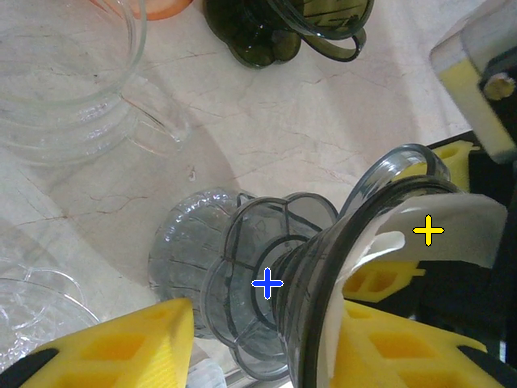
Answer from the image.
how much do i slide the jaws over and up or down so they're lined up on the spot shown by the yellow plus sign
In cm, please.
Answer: Right by 5.5 centimeters / up by 1.8 centimeters
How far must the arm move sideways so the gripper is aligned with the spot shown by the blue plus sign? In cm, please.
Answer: Right by 0.6 centimeters
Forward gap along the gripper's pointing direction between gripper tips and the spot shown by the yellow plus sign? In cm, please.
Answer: 1.7 centimeters
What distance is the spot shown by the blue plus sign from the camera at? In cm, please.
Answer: 15.1 centimeters
